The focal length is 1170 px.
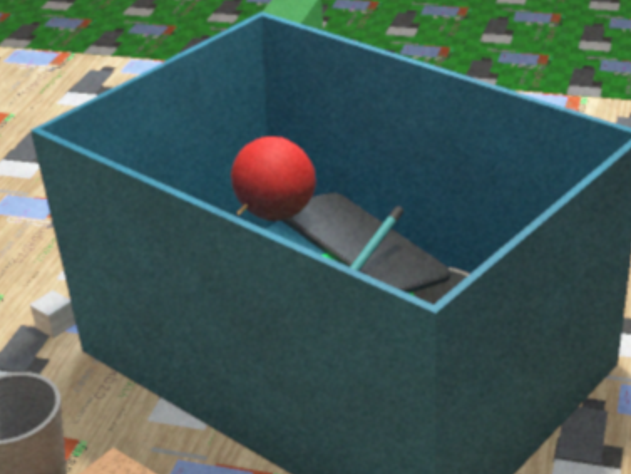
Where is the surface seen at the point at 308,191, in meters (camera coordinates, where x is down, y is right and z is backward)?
(-0.035, -0.005, -0.911)

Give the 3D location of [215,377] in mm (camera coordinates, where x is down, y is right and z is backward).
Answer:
(107, -77, -892)

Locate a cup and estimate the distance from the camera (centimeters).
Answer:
[17, 459], 81.7 centimeters

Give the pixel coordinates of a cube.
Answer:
[52,314]

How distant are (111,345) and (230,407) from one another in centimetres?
14.0

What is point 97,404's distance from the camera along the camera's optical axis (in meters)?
0.96

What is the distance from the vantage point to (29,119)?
1.38 meters

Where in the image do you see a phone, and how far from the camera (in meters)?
[352, 237], 0.928 meters

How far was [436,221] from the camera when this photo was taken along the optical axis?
3.364ft

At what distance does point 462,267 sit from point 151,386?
29.0cm

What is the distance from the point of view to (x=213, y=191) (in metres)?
1.08

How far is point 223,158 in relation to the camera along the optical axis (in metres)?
1.07

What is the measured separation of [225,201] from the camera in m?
1.10

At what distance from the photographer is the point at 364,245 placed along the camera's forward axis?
3.013 ft

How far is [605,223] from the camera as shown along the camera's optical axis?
83.9 centimetres

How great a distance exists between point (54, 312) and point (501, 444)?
0.42 m
